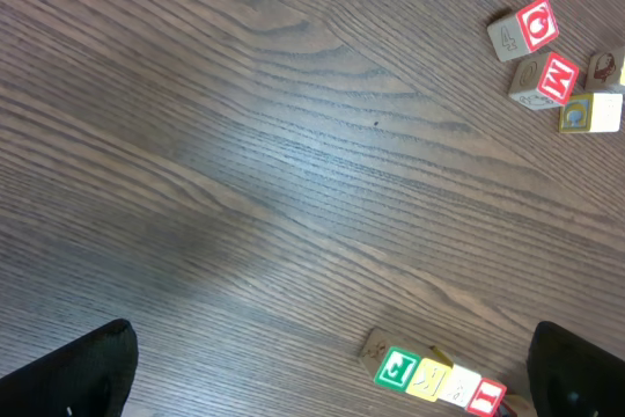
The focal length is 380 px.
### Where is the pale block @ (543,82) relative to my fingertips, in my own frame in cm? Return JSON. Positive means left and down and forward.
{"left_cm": -15.8, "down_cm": -3.5, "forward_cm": 21.6}

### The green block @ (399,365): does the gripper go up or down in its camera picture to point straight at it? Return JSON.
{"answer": "down"}

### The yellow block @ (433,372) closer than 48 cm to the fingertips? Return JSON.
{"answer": true}

